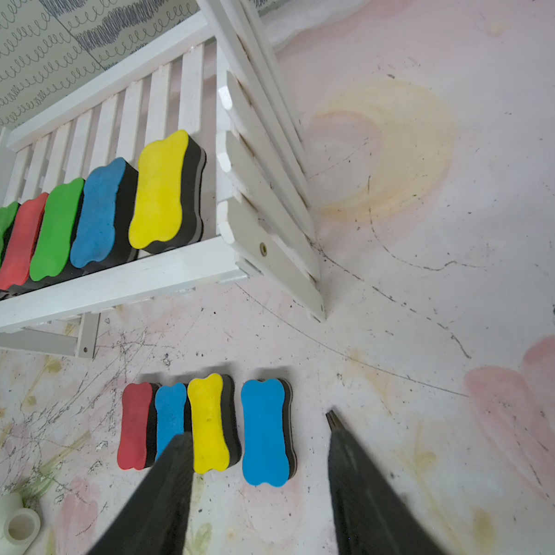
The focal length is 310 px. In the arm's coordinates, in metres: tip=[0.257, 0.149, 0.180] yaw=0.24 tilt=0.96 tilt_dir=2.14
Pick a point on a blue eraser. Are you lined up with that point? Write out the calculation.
Blue eraser: at (269, 459)
Spot straight below the gripper: (353, 432)
Error right in the picture ≈ -0.061 m
Error up in the picture ≈ -0.017 m
Picture right, in the arm's axes = (cos(yaw), sin(yaw)) = (cos(0.24), sin(0.24)) = (0.971, 0.238)
Picture up, in the arm's axes = (-sin(yaw), cos(yaw)) = (-0.238, 0.971)
Move = error right × picture right + error up × picture up = -0.061 × (0.971, 0.238) + (-0.017) × (-0.238, 0.971) = (-0.055, -0.031) m
Goal = tip + move = (0.257, 0.149) + (-0.055, -0.031) = (0.202, 0.118) m
Length of the move = √((-0.055)² + (-0.031)²) = 0.063 m
Lined up (within 0.02 m)? 0.063 ≥ 0.02, so no
